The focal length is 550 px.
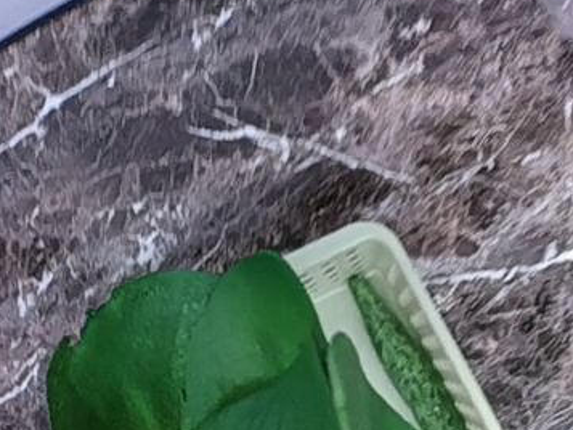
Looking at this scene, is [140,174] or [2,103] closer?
[140,174]

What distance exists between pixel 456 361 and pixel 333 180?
163 mm

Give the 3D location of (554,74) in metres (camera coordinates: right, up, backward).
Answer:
(0.200, 0.105, -0.370)

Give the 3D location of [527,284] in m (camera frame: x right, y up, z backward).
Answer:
(0.158, -0.048, -0.339)

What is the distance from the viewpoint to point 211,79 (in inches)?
16.26

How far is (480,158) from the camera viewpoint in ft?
1.195

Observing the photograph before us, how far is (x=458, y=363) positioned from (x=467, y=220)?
0.415ft

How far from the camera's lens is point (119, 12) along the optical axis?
1.462 feet

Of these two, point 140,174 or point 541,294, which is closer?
point 541,294

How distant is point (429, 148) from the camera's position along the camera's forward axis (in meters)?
0.372

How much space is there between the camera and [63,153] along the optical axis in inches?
16.52

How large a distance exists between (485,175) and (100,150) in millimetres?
289

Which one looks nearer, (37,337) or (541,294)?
(541,294)

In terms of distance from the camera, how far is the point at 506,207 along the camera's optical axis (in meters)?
0.354

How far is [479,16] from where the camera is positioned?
0.391 metres

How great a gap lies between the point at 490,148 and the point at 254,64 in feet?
0.612

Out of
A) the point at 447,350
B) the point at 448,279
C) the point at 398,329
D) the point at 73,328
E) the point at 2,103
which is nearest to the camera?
the point at 447,350

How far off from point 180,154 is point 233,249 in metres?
0.083

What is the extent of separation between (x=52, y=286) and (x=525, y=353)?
34.1 cm

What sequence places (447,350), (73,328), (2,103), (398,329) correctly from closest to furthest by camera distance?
(447,350) < (398,329) < (73,328) < (2,103)

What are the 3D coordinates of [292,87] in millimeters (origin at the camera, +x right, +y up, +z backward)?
(4, 94, -400)

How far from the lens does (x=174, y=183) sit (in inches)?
15.62

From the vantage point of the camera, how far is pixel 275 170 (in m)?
0.387
